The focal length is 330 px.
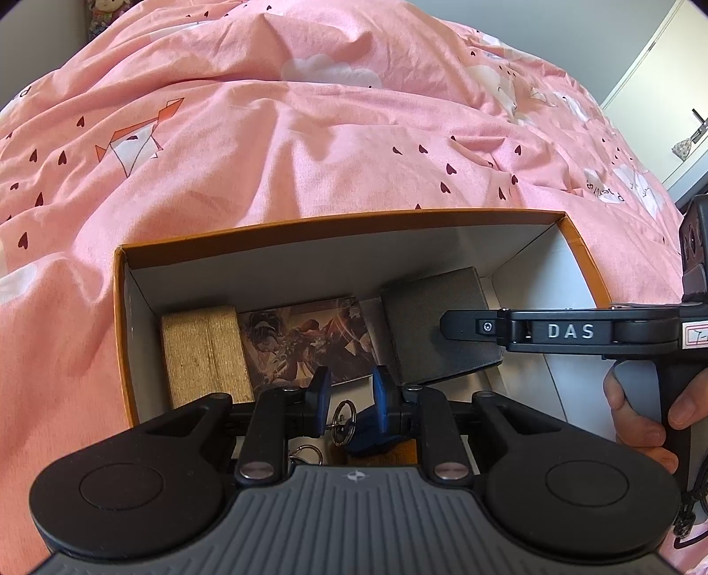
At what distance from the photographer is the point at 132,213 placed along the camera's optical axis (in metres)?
0.187

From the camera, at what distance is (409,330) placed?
0.726ft

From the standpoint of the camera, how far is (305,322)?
21.0 cm

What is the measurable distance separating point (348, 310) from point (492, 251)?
123mm

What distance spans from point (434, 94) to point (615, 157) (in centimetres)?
66.5

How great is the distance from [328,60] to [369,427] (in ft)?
1.413

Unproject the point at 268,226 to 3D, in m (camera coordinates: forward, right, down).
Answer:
(0.127, -0.035, -0.028)

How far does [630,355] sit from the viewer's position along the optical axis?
0.099 meters

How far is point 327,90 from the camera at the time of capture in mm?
360

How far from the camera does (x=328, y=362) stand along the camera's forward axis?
0.674ft

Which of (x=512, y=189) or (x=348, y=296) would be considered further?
(x=512, y=189)

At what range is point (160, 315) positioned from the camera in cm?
15.3

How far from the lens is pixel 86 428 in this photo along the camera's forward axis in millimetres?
131

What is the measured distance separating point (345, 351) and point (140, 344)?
5.08 inches

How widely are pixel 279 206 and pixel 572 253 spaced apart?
0.234 meters

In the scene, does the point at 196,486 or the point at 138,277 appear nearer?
the point at 196,486

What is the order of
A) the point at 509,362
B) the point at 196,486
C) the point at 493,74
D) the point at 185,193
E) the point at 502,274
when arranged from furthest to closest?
the point at 493,74, the point at 502,274, the point at 509,362, the point at 185,193, the point at 196,486

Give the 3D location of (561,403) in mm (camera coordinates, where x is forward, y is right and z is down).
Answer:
(246, 187, 97)

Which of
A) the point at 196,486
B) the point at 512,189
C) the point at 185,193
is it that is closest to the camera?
the point at 196,486

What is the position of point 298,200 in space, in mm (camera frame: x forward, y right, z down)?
(249, -45, -75)

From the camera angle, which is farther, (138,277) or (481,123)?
(481,123)

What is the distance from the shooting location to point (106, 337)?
16.4cm

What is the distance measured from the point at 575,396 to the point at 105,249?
384mm
